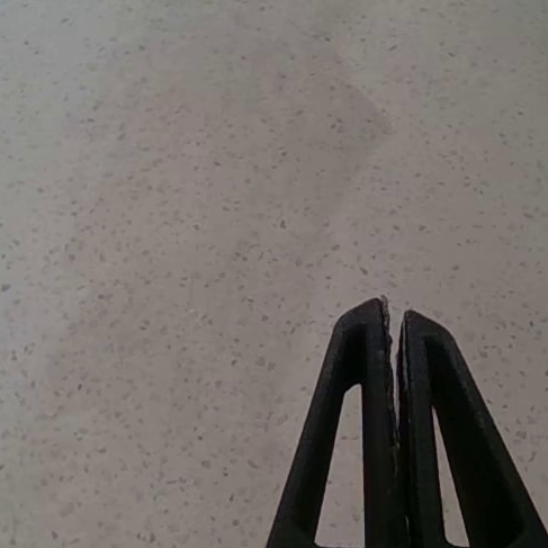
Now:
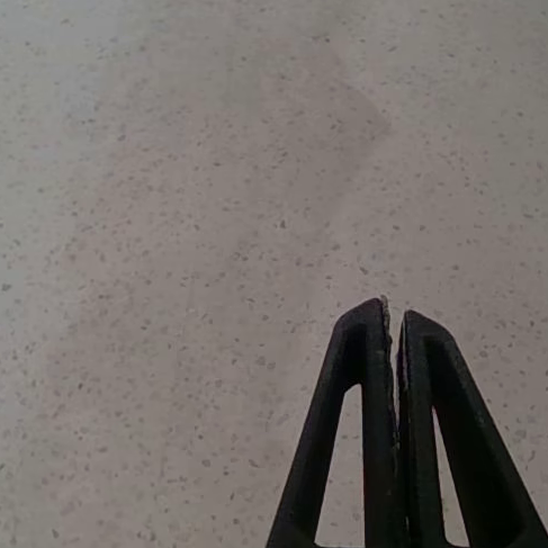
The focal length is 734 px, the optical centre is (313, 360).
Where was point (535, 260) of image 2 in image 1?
[535, 260]
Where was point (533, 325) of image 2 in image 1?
[534, 326]
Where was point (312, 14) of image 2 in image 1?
[312, 12]
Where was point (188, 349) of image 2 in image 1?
[187, 349]
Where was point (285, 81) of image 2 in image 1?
[284, 80]
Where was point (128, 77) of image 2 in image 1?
[128, 76]
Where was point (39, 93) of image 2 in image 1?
[39, 93]
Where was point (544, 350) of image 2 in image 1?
[544, 351]
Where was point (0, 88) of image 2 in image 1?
out of view
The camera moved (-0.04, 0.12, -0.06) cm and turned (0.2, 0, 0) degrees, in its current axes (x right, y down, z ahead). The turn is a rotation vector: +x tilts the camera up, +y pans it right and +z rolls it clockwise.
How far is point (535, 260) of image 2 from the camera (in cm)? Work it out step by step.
Match in image 1: (535, 260)
Lens distortion: small
Corrected for the turn = (535, 260) rotated by (-0.2, 0, 0) degrees = (535, 263)
Parallax in y = 263 - 260 = 3 px, too small to triangulate
Depth: about 31.9 cm
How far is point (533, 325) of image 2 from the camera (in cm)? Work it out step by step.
Match in image 1: (534, 326)
Lens distortion: small
Corrected for the turn = (534, 326) rotated by (-0.2, 0, 0) degrees = (534, 329)
Parallax in y = 329 - 325 = 4 px, too small to triangulate
Depth: about 30.4 cm
